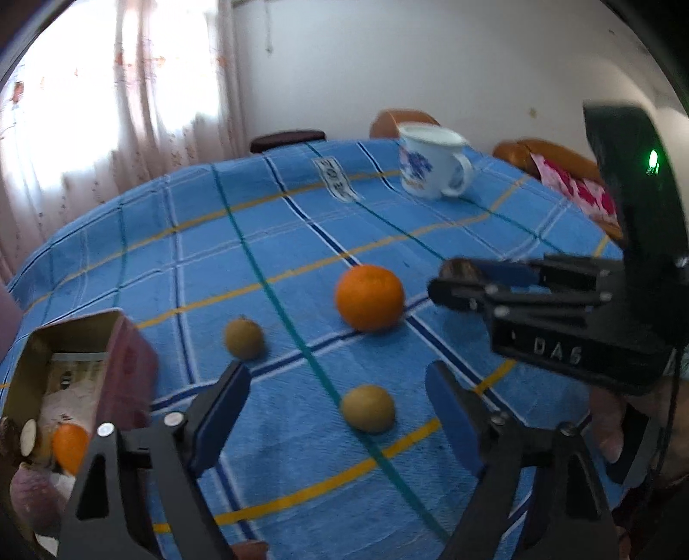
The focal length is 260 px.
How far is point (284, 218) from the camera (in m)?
0.29
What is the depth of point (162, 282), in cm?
21.6
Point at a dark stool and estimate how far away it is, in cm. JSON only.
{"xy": [290, 137], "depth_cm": 170.9}
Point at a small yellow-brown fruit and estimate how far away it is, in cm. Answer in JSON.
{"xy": [367, 407], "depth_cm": 11.7}
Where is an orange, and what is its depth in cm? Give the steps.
Location: (369, 294)
Edge pixels: (335, 298), (404, 298)
Apparent size = 404 - 335 = 69 px
Actual size ≈ 4.4 cm
Depth = focal length × actual size / apparent size = 260 × 4.4 / 69 = 16.6 cm
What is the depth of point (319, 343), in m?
0.17
